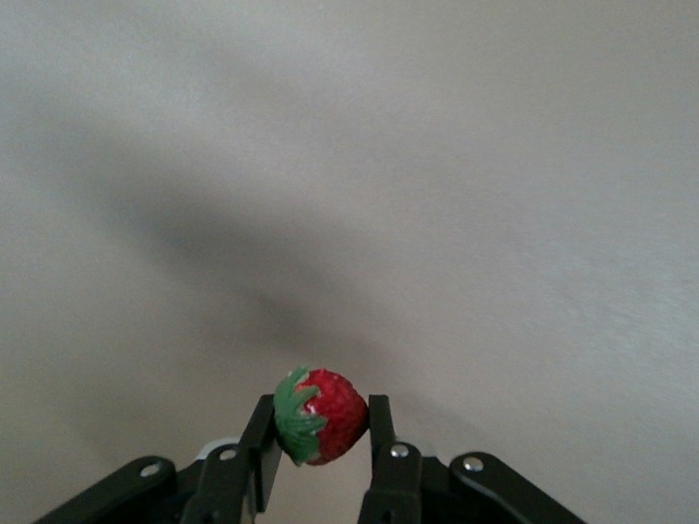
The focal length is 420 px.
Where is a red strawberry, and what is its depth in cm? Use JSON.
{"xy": [321, 414], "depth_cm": 13.7}
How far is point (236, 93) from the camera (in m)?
0.254
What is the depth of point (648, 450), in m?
0.210
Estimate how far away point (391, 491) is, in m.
0.094
